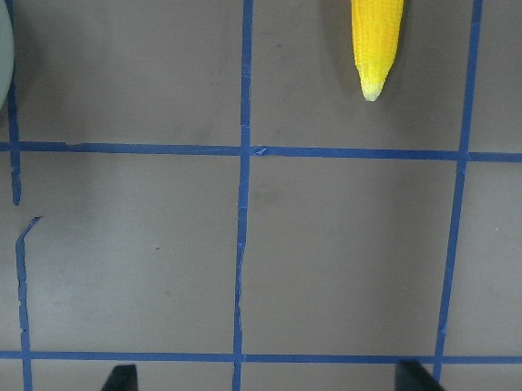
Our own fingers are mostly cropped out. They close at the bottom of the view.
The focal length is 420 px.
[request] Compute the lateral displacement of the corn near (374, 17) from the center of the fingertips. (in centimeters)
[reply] Right by 12.0 centimeters.
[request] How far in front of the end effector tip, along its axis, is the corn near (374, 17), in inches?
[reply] 10.0 inches.
